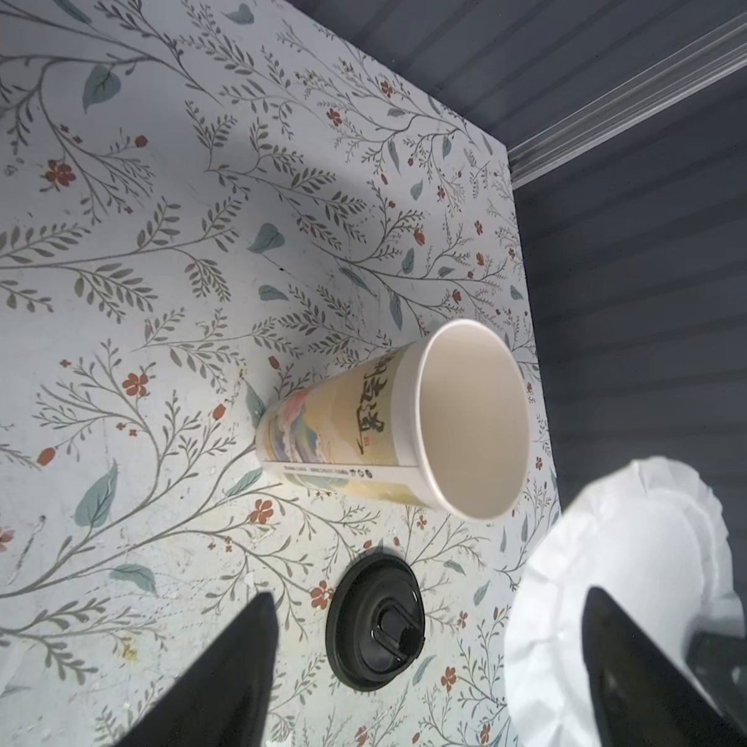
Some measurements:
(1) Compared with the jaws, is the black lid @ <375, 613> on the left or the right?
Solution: Left
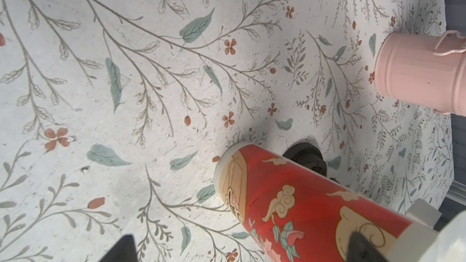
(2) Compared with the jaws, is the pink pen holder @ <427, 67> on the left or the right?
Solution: Right
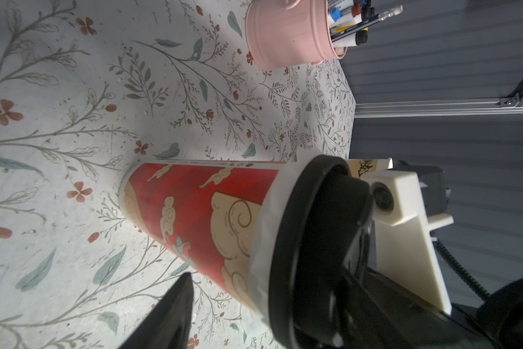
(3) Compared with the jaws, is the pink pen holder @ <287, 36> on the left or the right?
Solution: Right
